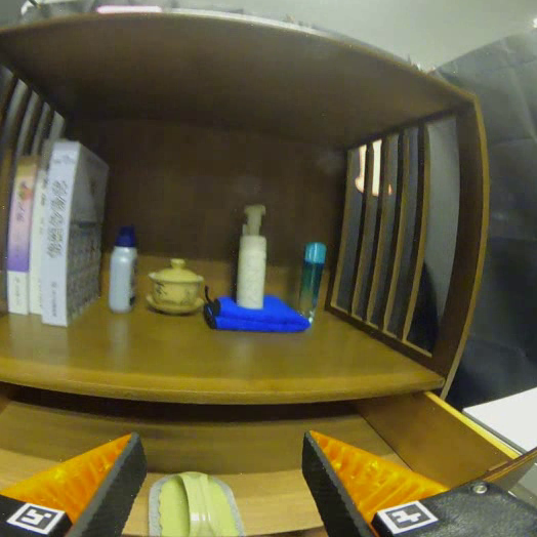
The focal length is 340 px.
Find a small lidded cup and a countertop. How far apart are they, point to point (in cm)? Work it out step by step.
Small lidded cup: pixel (176, 287), depth ≈ 46.1 cm
Countertop: pixel (172, 365), depth ≈ 30.8 cm
Offset in the image plane ≈ 9.0 cm
Depth offset = 46.1 − 30.8 = 15.3 cm
Total distance = √(offset in the image plane² + depth offset²) = √(9.0² + 15.3²) = 17.8 cm
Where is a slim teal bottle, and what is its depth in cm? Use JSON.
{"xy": [313, 278], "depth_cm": 52.3}
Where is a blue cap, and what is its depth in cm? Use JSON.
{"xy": [126, 238], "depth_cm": 44.0}
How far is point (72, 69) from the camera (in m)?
0.293
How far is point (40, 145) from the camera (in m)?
0.381
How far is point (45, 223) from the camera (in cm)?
33.8
